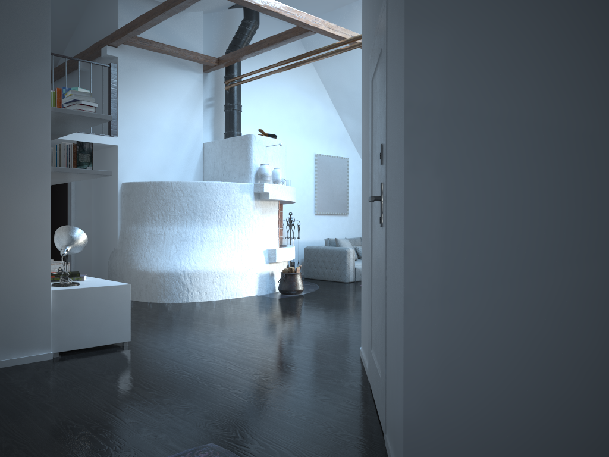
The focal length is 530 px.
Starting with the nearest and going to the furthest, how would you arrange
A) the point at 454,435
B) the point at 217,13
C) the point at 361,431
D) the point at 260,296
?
the point at 454,435 < the point at 361,431 < the point at 260,296 < the point at 217,13

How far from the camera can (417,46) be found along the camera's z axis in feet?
5.99

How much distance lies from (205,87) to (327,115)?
289 cm

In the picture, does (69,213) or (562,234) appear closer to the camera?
(562,234)

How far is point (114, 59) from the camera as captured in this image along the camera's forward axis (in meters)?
7.49

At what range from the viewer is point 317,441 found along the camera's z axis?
7.95 feet

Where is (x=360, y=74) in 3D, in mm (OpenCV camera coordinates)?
(1038, -2881, 9847)

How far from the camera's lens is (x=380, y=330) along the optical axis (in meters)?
2.69

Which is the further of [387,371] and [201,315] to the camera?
[201,315]

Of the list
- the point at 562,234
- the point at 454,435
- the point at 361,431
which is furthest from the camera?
the point at 361,431

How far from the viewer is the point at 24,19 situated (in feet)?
12.3

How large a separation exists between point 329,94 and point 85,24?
4627mm

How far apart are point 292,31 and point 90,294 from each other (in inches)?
178

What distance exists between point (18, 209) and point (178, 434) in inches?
86.5

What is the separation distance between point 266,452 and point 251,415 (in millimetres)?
469

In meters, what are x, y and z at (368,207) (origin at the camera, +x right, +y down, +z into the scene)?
(0.43, -0.14, 3.52)

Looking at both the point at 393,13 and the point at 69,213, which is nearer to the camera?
the point at 393,13

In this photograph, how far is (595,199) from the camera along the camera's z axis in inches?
55.9

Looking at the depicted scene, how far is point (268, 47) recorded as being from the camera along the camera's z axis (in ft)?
24.3

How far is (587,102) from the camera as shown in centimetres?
143

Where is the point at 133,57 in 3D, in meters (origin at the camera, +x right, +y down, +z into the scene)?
(-2.46, -2.46, 7.58)

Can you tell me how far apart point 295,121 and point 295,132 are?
202mm

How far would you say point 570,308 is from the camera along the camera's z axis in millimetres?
1464
